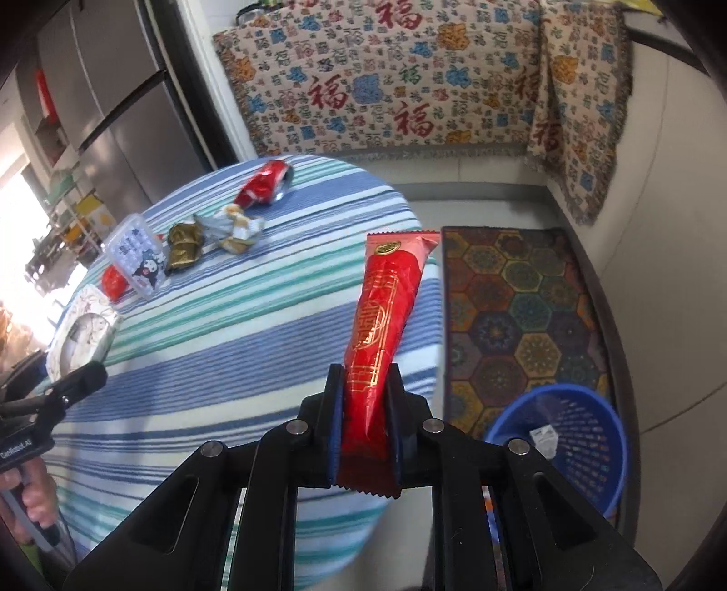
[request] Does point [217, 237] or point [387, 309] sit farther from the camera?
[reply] Point [217, 237].
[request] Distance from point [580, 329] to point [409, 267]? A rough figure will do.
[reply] ~77 centimeters.
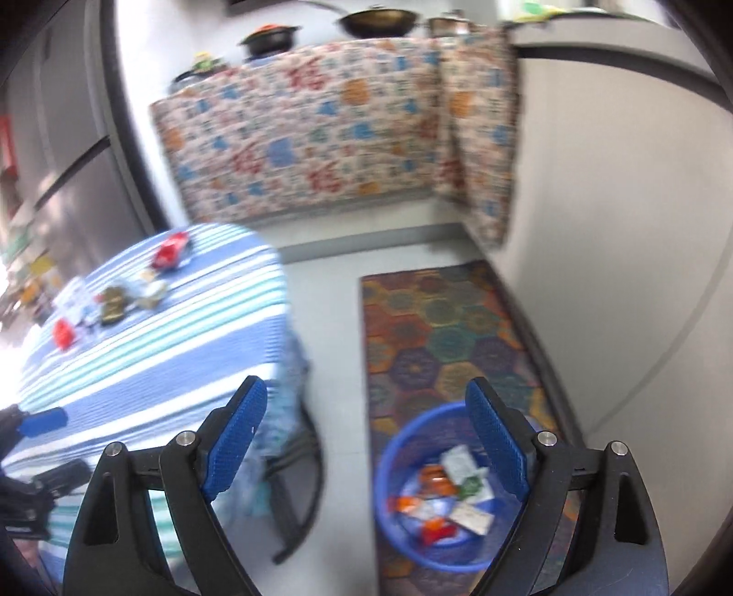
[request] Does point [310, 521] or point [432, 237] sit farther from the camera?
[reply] Point [432, 237].
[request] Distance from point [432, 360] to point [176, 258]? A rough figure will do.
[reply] ~66 centimeters.
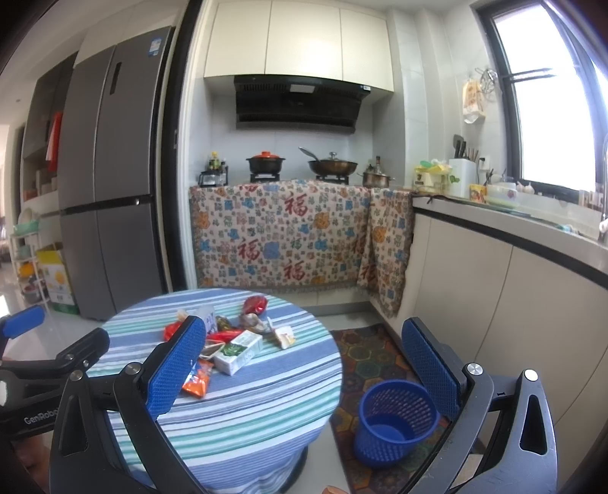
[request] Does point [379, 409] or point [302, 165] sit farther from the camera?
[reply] Point [302, 165].
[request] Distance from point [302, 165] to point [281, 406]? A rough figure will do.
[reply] ~171 centimeters.
